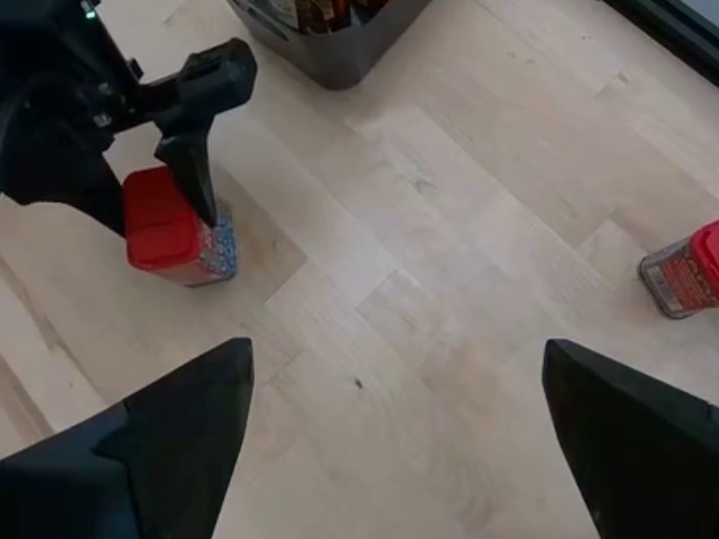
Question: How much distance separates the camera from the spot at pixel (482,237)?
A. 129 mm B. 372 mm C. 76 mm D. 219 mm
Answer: B. 372 mm

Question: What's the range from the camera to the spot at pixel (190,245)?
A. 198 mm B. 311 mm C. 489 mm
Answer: B. 311 mm

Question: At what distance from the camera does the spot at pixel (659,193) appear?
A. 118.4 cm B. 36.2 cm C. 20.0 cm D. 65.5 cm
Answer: B. 36.2 cm

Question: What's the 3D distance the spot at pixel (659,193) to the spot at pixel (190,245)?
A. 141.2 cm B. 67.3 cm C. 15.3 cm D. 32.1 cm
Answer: D. 32.1 cm

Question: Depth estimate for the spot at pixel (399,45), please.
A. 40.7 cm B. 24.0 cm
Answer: A. 40.7 cm

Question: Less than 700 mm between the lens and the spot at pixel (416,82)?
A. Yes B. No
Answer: A. Yes

